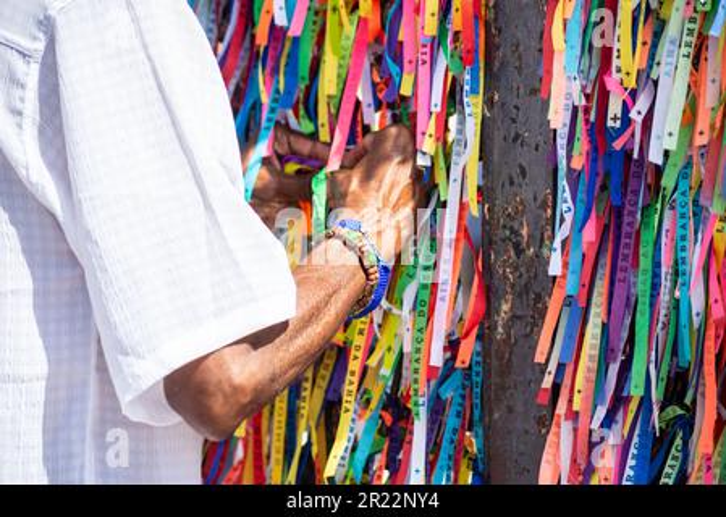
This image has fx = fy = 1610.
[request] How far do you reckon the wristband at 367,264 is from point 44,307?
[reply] 0.28 m
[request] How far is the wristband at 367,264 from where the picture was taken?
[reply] 1.31 m
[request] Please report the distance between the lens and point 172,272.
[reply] 1.10 m
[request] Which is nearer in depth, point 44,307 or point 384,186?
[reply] point 44,307
